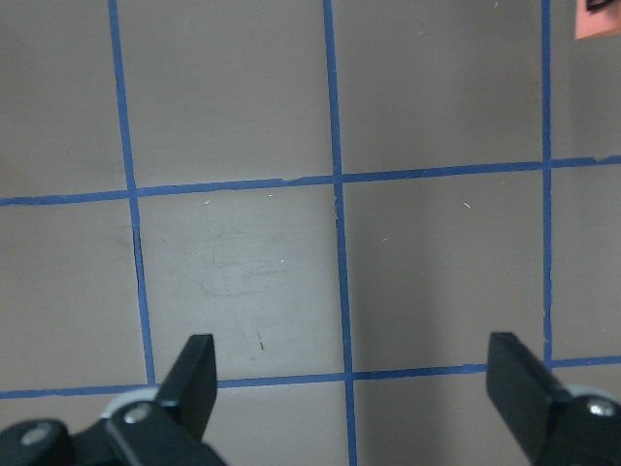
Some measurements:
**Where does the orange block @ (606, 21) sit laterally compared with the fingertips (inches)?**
8.4 inches right to line up with the orange block @ (606, 21).

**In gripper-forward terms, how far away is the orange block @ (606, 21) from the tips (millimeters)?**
Approximately 243 millimeters.

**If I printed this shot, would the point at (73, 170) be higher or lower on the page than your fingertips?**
In the shot, the point at (73, 170) appears higher than the fingertips.

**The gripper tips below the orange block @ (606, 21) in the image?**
Yes.

